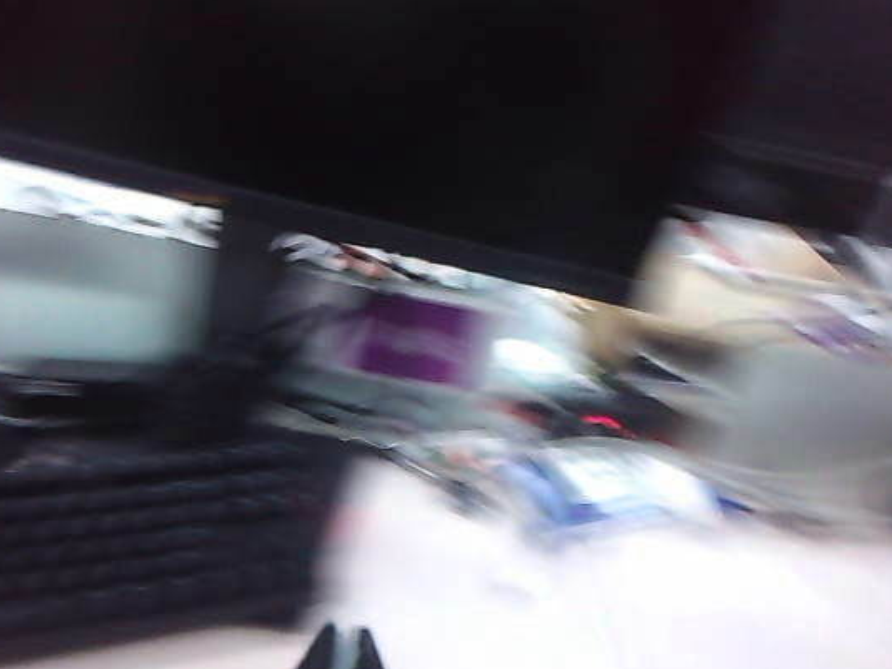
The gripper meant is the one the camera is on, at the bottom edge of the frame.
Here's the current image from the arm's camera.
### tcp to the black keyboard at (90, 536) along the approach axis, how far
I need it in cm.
29.5

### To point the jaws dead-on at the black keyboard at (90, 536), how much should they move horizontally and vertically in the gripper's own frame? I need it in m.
0.203 to the left / 0.267 down

